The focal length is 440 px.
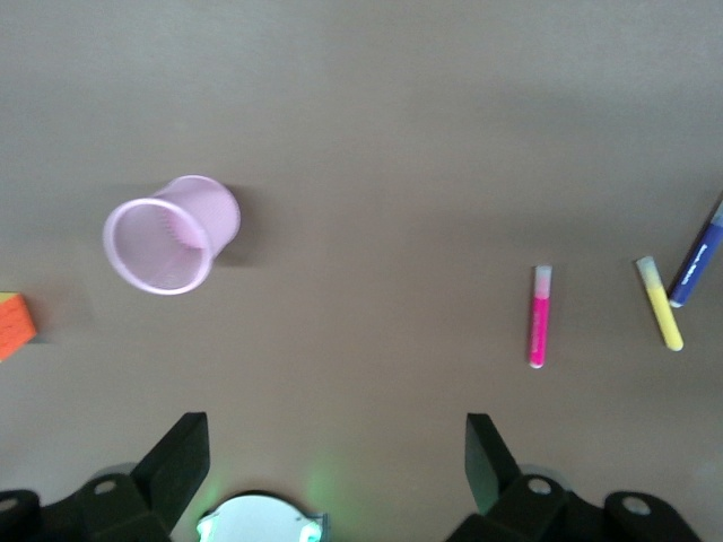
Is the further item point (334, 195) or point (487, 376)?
point (487, 376)

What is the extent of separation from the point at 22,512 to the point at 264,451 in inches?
21.57

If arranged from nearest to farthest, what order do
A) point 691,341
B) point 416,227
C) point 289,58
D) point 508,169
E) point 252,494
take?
point 289,58 < point 508,169 < point 416,227 < point 691,341 < point 252,494

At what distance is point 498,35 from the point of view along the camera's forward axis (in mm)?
374

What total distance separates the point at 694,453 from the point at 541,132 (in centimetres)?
48.6

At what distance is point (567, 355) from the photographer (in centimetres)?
51.4

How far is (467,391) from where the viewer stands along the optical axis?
1.785 feet

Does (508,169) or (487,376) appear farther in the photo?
(487,376)

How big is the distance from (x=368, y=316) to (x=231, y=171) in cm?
21.6

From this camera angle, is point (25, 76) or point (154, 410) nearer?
point (25, 76)

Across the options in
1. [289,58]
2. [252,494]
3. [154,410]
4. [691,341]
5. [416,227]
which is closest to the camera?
[289,58]

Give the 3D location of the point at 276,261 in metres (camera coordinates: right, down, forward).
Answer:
(-0.096, -0.016, 0.477)

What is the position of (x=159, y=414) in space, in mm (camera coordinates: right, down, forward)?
(-275, 187, 583)

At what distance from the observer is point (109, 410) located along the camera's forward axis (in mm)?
584

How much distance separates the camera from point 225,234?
1.368 feet

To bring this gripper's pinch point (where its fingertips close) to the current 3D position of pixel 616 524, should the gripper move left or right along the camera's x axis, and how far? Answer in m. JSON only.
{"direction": "right", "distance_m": 0.064}

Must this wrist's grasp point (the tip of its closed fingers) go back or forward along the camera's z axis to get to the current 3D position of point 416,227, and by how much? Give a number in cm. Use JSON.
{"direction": "forward", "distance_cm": 28.9}

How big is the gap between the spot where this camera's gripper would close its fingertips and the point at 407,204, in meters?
0.314

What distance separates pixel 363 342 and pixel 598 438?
1.116ft

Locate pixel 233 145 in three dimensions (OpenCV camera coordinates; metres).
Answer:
(-0.128, -0.127, 0.425)

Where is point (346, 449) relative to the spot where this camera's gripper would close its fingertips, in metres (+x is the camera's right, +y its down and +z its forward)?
(-0.015, 0.176, 0.432)

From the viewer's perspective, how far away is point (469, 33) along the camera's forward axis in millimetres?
374

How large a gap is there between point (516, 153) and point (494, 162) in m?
0.022

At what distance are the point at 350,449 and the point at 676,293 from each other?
43.5cm

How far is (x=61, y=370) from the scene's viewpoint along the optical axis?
1.831 feet

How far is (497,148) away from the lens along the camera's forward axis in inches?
16.33

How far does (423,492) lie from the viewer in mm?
627
